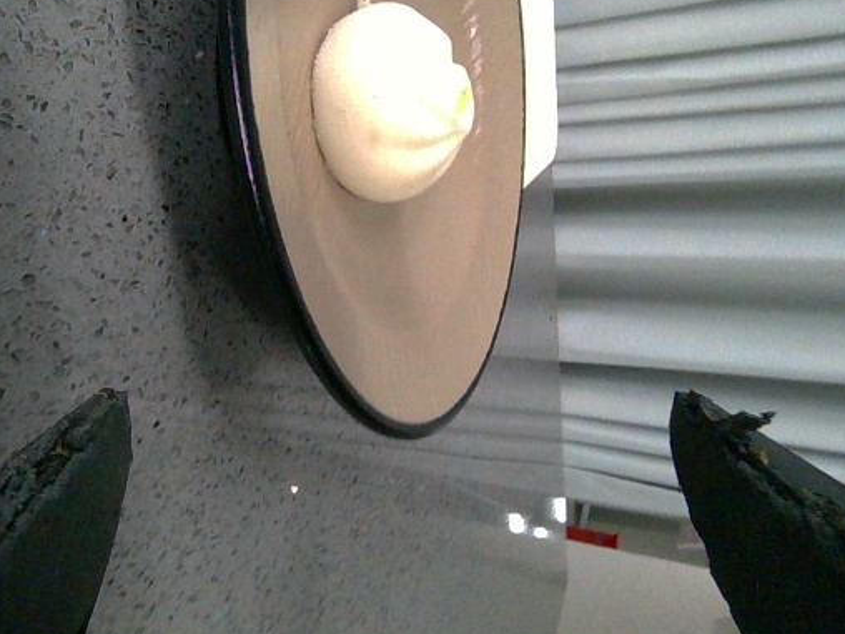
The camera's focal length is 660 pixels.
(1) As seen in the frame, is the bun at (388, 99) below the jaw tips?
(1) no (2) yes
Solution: (1)
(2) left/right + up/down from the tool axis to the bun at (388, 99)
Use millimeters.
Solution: 6 millimetres right; 20 millimetres up
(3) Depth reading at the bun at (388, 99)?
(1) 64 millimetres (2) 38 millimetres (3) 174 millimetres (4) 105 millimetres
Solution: (3)
